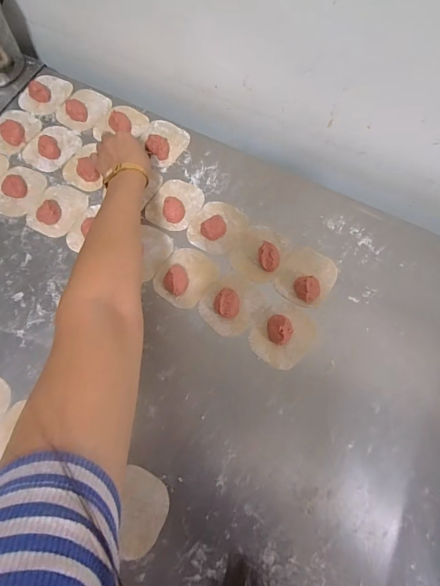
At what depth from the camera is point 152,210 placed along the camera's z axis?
1.769 ft

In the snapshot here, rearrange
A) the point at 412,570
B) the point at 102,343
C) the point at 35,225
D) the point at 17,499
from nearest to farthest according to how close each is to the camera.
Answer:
the point at 17,499 < the point at 102,343 < the point at 412,570 < the point at 35,225

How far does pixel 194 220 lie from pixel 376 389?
0.333 meters

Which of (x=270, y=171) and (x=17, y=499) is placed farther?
(x=270, y=171)

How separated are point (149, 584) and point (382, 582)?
251mm

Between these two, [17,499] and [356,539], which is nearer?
[17,499]

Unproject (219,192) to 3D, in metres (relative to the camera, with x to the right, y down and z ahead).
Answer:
(0.000, -0.159, 0.550)

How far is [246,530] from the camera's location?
449 mm

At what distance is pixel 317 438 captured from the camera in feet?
1.552

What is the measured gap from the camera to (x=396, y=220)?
0.551 m

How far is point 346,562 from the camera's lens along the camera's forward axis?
0.448 meters

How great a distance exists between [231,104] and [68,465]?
540 millimetres

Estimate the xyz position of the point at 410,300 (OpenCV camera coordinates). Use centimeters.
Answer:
(26.6, 0.7, 51.7)

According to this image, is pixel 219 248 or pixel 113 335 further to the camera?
pixel 219 248

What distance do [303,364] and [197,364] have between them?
0.455ft

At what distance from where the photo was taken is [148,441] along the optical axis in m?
0.466

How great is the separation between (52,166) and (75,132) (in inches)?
2.82

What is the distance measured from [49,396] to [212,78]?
50.2cm

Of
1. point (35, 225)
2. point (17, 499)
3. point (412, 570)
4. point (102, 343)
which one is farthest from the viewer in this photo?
point (35, 225)

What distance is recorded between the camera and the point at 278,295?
1.693 ft

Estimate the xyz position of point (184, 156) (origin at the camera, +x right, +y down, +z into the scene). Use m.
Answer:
(-0.058, -0.224, 0.563)

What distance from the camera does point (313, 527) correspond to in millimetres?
453

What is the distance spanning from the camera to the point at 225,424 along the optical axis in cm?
47.5
